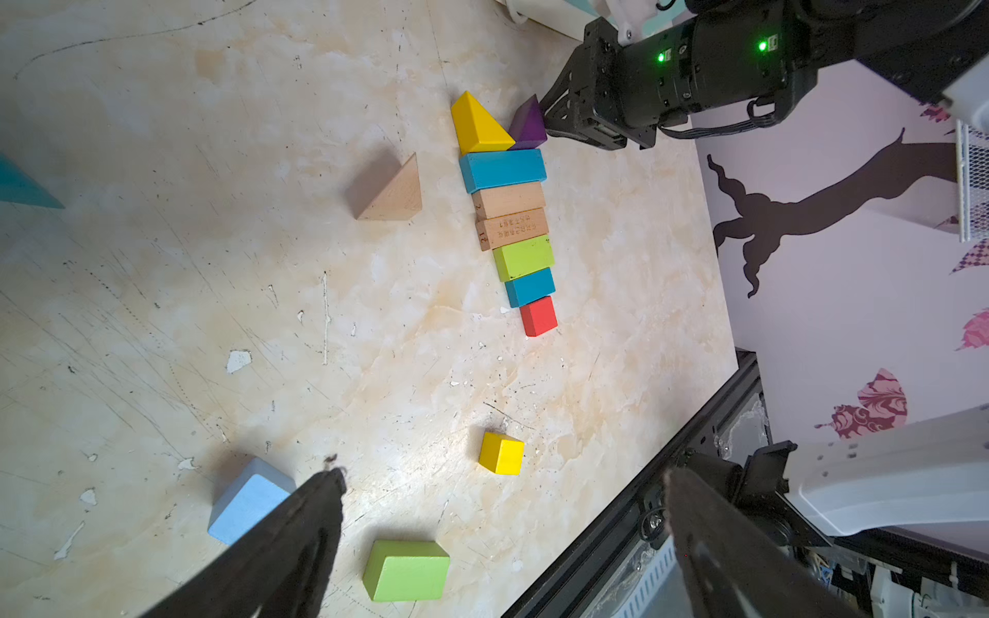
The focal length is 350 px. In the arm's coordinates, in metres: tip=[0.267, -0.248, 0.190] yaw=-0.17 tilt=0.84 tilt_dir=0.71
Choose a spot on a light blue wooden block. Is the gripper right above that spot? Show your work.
Light blue wooden block: at (506, 168)
Going straight down, the gripper lands at: (347, 406)
Gap right in the image: about 0.122 m
Gap up in the image: about 0.190 m
Image right, in the arm's axes = (cos(yaw), sin(yaw)) = (cos(-0.17), sin(-0.17)) = (0.986, -0.169)
Image up, in the arm's axes = (-sin(yaw), cos(yaw)) = (0.169, 0.986)
Move = gap right * image right + gap up * image up = 0.122 * (0.986, -0.169) + 0.190 * (0.169, 0.986) = (0.152, 0.167) m
Goal = tip + move = (0.267, -0.248) + (0.152, 0.167) = (0.419, -0.081) m
Length of the move = sqrt(0.152^2 + 0.167^2) = 0.226 m
Lined up (within 0.02 m)? 0.226 >= 0.02, so no
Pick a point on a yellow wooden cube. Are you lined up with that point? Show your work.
Yellow wooden cube: at (499, 447)
Going straight down, the gripper lands at: (347, 406)
Gap right in the image: about 0.113 m
Gap up in the image: about -0.036 m
Image right, in the arm's axes = (cos(yaw), sin(yaw)) = (cos(-0.17), sin(-0.17)) = (0.986, -0.169)
Image up, in the arm's axes = (-sin(yaw), cos(yaw)) = (0.169, 0.986)
Move = gap right * image right + gap up * image up = 0.113 * (0.986, -0.169) + (-0.036) * (0.169, 0.986) = (0.105, -0.055) m
Goal = tip + move = (0.267, -0.248) + (0.105, -0.055) = (0.372, -0.303) m
Length of the move = sqrt(0.105^2 + (-0.055)^2) = 0.119 m
Lined up (within 0.02 m)? 0.119 >= 0.02, so no
